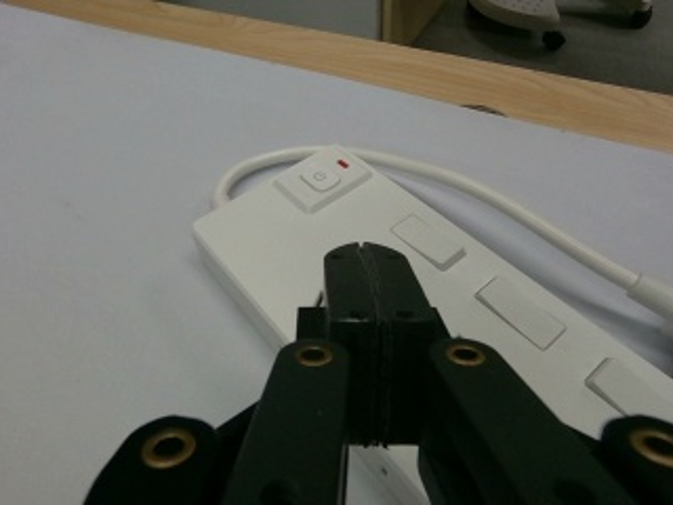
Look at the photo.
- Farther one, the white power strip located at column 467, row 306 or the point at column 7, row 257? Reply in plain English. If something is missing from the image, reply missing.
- I'd go with the point at column 7, row 257.
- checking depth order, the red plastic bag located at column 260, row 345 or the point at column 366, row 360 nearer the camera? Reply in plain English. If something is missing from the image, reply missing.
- missing
